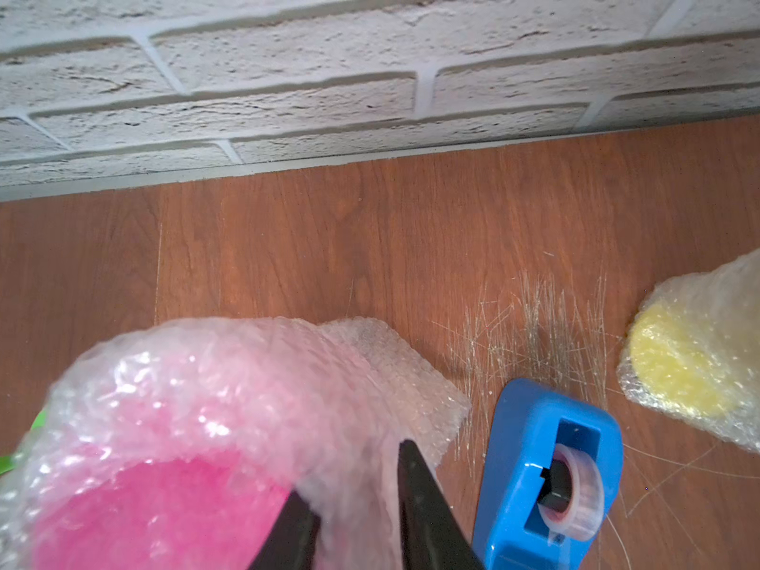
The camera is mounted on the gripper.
Does aligning the hand with the bubble wrap at (731, 345) involve moving right? Reply YES or NO.
YES
Compute the depth of the bubble wrap at (731, 345) in camera coordinates.
approx. 157mm
